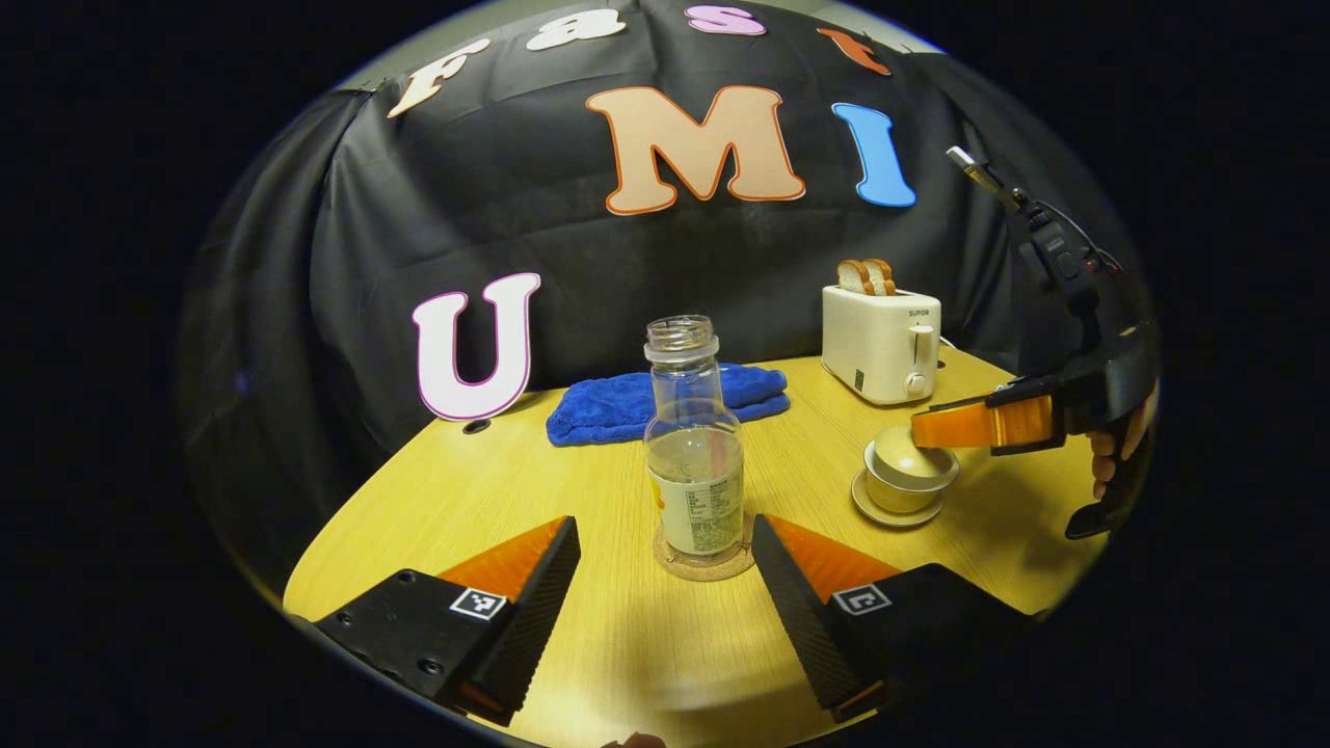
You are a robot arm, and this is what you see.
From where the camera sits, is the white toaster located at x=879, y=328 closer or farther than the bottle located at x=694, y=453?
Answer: Farther
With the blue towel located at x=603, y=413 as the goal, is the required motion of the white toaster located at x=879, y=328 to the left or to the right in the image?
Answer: Left
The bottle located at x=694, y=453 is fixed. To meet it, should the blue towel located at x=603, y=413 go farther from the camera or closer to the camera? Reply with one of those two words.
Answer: Closer
